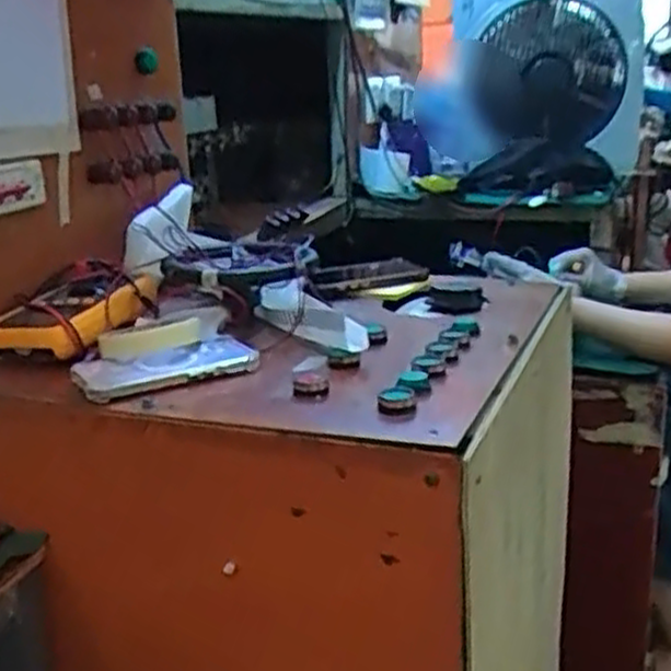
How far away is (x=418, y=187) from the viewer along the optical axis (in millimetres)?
1611

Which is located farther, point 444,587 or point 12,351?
point 12,351

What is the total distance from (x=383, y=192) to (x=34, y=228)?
89.7cm

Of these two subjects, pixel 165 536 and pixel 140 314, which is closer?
pixel 165 536

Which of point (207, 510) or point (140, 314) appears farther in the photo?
point (140, 314)

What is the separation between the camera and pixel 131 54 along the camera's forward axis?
101.1cm

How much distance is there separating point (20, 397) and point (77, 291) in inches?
6.32

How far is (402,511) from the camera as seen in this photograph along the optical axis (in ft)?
1.996

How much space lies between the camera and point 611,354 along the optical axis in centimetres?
121.2

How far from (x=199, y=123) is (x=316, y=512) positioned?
3.359 feet

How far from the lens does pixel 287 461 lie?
2.072 feet

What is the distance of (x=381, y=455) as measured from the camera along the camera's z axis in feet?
1.965

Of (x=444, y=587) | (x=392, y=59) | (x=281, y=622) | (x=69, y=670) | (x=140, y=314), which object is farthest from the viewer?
(x=392, y=59)

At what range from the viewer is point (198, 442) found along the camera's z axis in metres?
0.659

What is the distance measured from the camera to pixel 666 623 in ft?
4.322

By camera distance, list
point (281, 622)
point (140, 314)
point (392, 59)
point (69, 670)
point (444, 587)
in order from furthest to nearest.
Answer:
point (392, 59), point (140, 314), point (69, 670), point (281, 622), point (444, 587)

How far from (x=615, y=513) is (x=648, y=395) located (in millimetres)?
208

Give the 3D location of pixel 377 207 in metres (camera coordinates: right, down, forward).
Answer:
(0.079, -0.245, 1.664)

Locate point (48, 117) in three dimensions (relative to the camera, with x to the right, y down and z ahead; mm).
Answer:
(-294, -223, 882)

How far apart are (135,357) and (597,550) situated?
0.795 meters

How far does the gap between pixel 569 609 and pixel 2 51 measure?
43.39 inches

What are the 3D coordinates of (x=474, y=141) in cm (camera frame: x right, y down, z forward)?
(31.6, -44.1, 198.3)

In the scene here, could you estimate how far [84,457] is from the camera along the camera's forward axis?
2.344 feet
